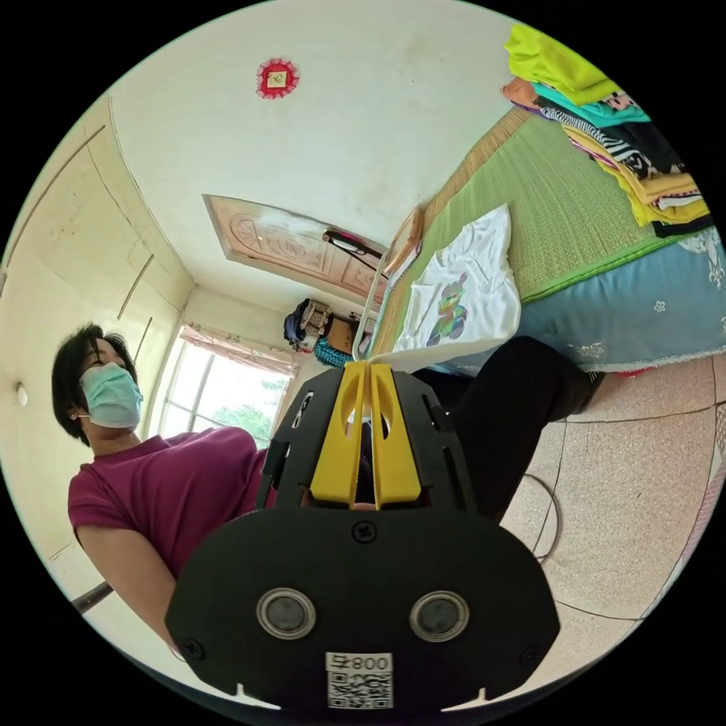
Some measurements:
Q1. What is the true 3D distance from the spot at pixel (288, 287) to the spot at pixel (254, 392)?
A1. approximately 5.6ft

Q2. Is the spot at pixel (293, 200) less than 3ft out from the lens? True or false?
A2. false

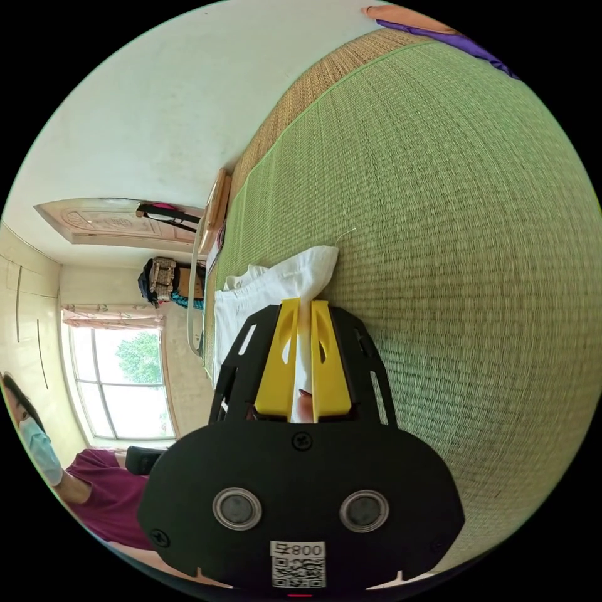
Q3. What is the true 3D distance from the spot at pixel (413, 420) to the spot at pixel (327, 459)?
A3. approximately 0.4ft

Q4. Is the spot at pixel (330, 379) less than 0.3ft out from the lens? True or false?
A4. true

